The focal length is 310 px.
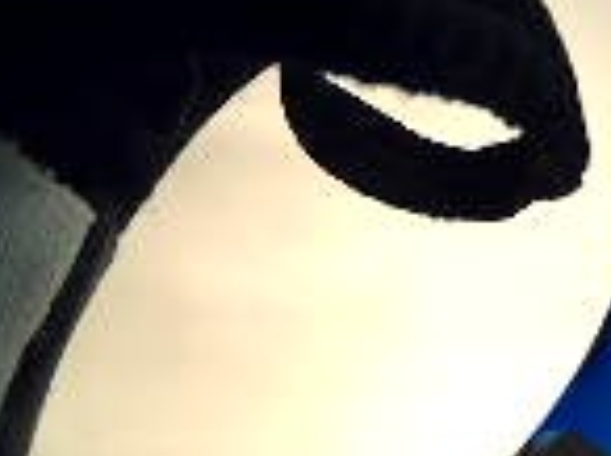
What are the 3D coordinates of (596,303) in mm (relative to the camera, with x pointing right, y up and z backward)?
(224, -47, -174)

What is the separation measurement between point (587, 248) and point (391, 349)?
17.4 centimetres

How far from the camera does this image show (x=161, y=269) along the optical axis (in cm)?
15.1

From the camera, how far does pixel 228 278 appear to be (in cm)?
15.4

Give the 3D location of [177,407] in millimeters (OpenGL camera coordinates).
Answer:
(-72, -87, -146)

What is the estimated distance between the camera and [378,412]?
15.2 cm

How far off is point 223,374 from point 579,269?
248 millimetres

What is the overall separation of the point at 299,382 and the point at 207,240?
84 millimetres

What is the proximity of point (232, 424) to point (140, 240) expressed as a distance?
10.4 centimetres

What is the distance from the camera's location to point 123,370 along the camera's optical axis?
146mm

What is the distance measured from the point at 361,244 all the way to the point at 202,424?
0.13 meters

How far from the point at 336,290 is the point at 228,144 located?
0.296ft

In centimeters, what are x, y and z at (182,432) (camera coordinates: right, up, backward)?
(-7.3, -10.3, -14.4)

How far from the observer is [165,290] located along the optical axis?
0.15 meters

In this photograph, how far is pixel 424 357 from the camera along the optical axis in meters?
0.16

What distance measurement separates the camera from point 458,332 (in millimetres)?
160

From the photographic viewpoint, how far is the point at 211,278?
15.3 cm

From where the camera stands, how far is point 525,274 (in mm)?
168
